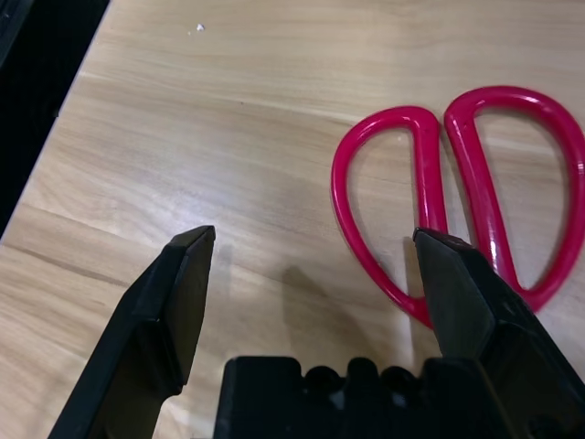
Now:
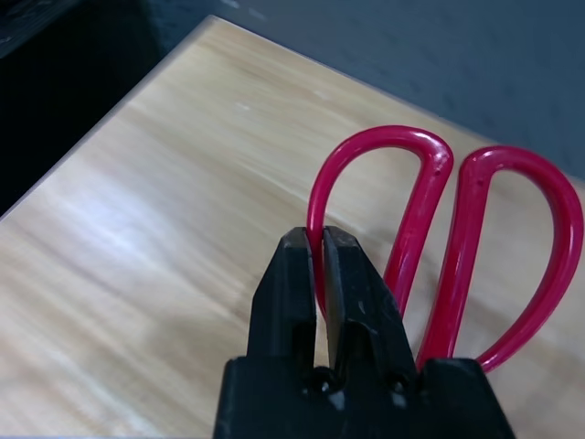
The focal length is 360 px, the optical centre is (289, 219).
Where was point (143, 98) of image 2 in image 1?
[91, 63]
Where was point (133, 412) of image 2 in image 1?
[175, 407]
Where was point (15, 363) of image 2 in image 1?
[52, 382]
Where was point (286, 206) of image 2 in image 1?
[278, 125]
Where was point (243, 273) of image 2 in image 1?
[249, 222]
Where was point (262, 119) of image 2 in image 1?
[222, 32]
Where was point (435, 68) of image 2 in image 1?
out of view
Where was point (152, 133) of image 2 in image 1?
[110, 100]
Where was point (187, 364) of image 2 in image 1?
[216, 342]
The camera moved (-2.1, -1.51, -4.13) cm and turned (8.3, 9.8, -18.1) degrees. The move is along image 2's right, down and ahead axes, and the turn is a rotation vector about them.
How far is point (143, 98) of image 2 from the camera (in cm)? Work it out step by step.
Same point in image 1: (91, 63)
Lens distortion: small
Without the rotation = (91, 63) rotated by (-8.3, -9.8, 18.1) degrees = (75, 45)
Disparity in x = 75 − 143 = -68 px
Pixels from centre = 75 − 289 = -214 px
Depth = (focal length × move right − pixels from centre × move ahead) / disparity = (360 × (-2.1) − (-214) × (-4.13)) / (-68) = (-756 − 883.82) / (-68) = -1639.82 / (-68) = 24.1 cm
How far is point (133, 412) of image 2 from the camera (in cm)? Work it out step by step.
Same point in image 1: (175, 407)
Lens distortion: small
Without the rotation = (175, 407) rotated by (-8.3, -9.8, 18.1) degrees = (15, 435)
Disparity in x = 15 − 133 = -118 px
Pixels from centre = 15 − 289 = -274 px
Depth = (focal length × move right − pixels from centre × move ahead) / disparity = (360 × (-2.1) − (-274) × (-4.13)) / (-118) = (-756 − 1131.62) / (-118) = -1887.62 / (-118) = 16.0 cm
